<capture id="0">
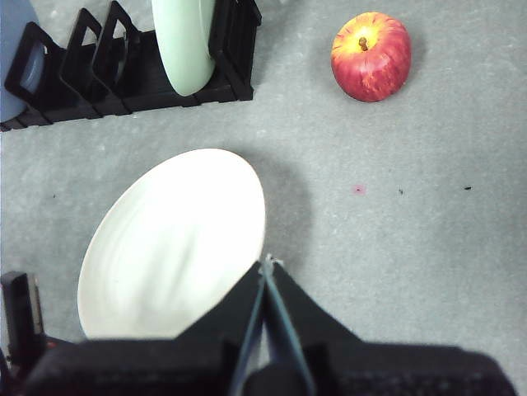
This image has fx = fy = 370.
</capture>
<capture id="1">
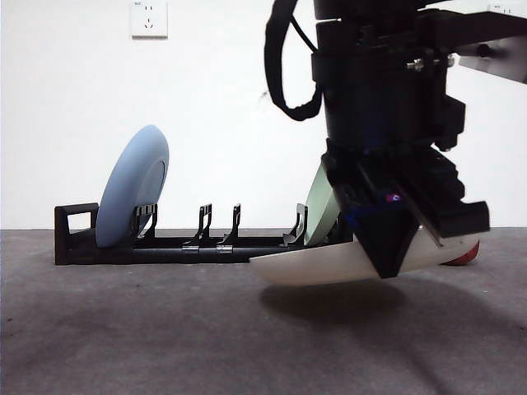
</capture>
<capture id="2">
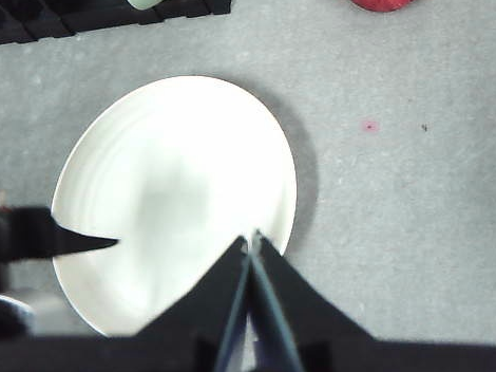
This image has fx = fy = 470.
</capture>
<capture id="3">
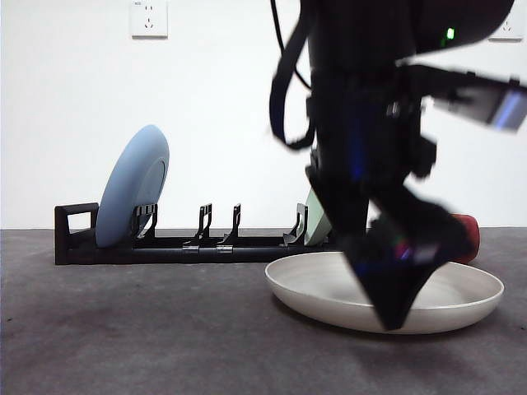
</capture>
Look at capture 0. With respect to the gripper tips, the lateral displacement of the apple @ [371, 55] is 87mm to the right.
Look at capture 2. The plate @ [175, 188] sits 255mm from the gripper's fingertips.
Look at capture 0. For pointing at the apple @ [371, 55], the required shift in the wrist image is up.
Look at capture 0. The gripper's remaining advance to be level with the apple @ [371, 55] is 226mm.
